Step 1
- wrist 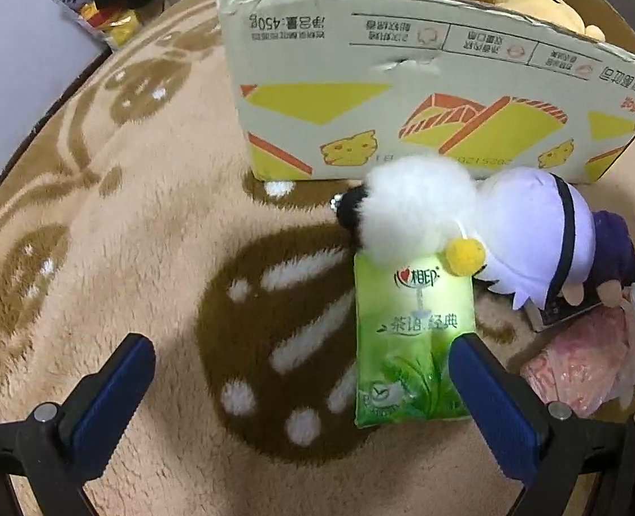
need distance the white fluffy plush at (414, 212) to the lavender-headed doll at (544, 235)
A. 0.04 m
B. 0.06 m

B.

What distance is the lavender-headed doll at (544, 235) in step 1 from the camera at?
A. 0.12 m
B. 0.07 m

A.

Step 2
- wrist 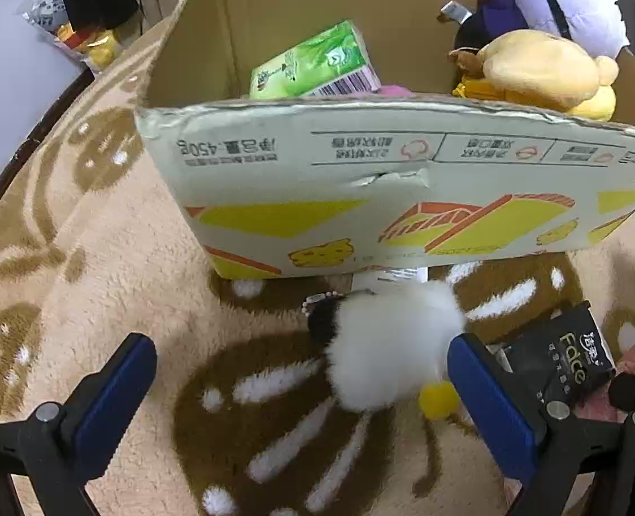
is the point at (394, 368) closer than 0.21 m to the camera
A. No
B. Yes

B.

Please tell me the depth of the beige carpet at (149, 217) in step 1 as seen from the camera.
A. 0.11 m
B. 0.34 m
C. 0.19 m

C.

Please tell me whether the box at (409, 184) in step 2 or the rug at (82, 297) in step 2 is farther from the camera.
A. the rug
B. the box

A.

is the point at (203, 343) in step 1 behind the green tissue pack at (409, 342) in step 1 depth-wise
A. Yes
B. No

A.

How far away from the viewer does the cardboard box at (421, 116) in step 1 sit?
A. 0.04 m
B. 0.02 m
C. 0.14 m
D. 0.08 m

C.

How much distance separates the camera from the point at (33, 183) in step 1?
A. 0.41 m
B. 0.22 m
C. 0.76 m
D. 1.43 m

B.

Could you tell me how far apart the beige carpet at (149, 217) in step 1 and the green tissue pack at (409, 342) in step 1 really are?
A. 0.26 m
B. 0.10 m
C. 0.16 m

C.

